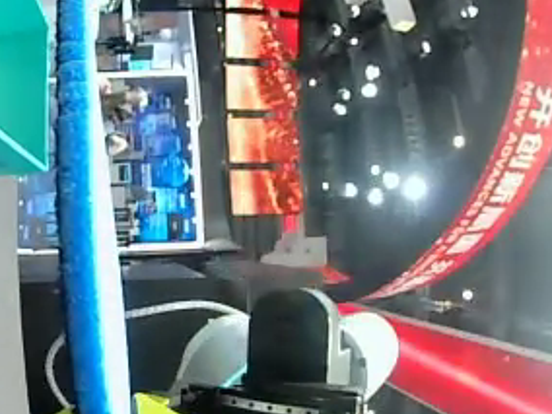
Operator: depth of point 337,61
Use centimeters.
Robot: 721 cm.
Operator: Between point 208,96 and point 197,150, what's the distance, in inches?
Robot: About 39 in, straight-line.
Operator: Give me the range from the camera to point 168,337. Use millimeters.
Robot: 2263 mm from the camera.
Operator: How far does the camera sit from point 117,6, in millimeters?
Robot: That's 5538 mm.
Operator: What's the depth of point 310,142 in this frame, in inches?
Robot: Roughly 292 in.
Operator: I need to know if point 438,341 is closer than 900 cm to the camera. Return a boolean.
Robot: True
